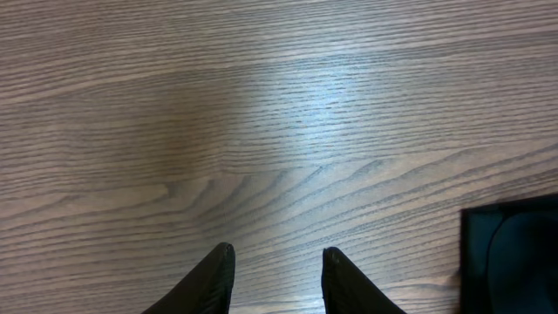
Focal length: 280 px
Is the dark fabric at x=508, y=229 still farther away than 6 centimeters along the line the tool tip is pointing? -> yes
Please report the left/right offset of the dark fabric at x=508, y=229 from the gripper. No need to be exact. -> right by 22 centimeters
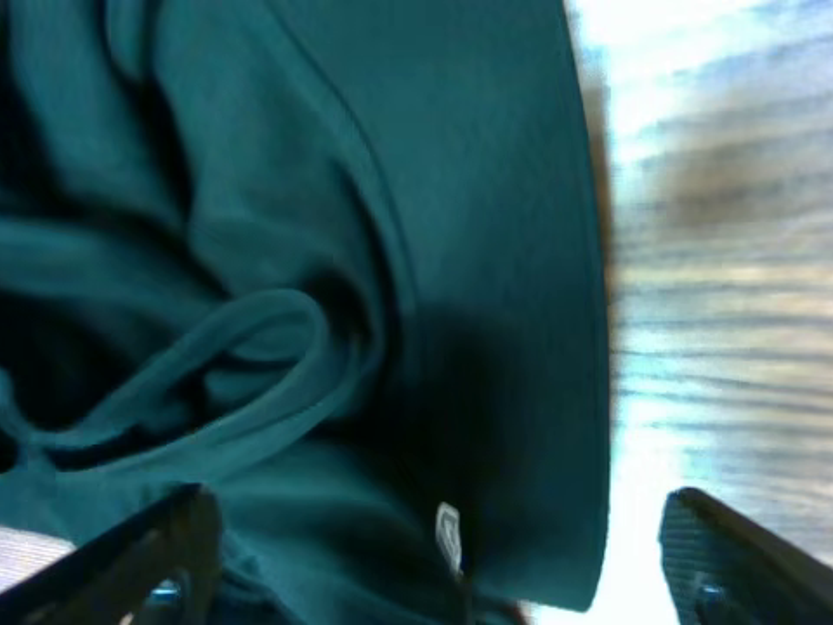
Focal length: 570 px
Is the garment at x=280, y=313 still farther away than 3 centimeters along the line the tool tip is pointing? -> yes
Please report the left/right offset of the garment at x=280, y=313 from the gripper. No need to be exact. -> left by 4 centimeters
